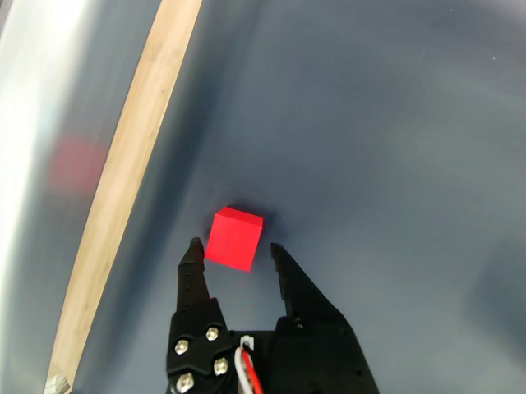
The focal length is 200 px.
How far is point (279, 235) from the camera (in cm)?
15.5
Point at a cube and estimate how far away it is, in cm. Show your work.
Location: (234, 239)
Edges: (210, 231), (257, 245)
Size in pixels = sqrt((257 - 210)**2 + (245 - 231)**2) = 49 px
Physical size ~ 3.3 cm
Depth = focal length * physical size / size in pixels = 200 * 3.3 / 49 = 13.5 cm
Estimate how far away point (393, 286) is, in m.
0.153
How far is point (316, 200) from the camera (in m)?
0.148
